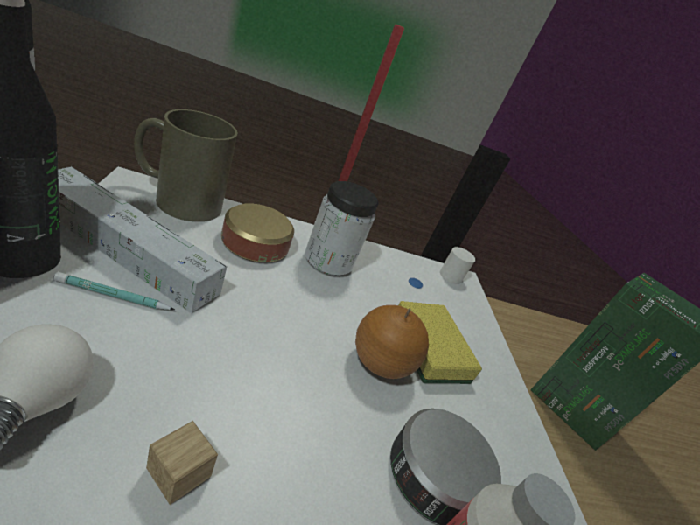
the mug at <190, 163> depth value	47.6 cm
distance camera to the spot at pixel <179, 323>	38.8 cm
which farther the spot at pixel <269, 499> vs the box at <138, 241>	The box at <138, 241>
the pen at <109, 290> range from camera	38.1 cm
